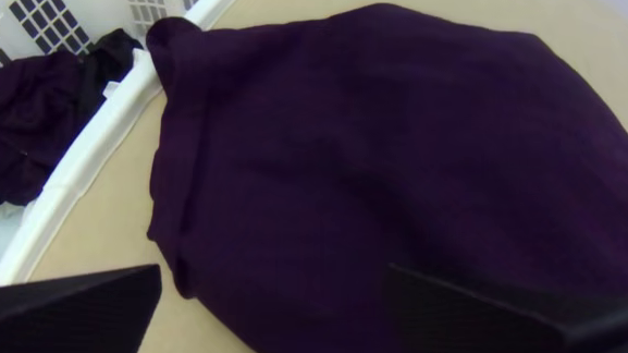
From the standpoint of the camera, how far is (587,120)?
0.569ft

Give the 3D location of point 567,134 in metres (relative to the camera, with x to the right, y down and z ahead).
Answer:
(0.141, -0.023, 0.172)

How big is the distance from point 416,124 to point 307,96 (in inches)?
2.83

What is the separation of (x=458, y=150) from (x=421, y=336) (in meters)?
0.115

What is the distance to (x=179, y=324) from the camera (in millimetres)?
181

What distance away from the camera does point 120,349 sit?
0.239 ft

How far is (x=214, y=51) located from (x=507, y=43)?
0.177 meters

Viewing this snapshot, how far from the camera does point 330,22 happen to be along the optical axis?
24.3 centimetres

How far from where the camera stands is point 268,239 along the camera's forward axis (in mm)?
184

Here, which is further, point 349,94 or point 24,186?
point 24,186

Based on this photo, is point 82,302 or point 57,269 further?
point 57,269

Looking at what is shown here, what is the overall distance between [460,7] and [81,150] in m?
0.323

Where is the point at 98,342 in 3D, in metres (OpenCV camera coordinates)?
(-0.045, 0.035, 0.064)

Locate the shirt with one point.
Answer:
(396, 151)

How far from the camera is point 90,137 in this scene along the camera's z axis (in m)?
0.214

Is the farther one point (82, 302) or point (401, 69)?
point (401, 69)

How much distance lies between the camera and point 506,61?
7.49 inches

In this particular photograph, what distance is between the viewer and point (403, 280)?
0.323 ft
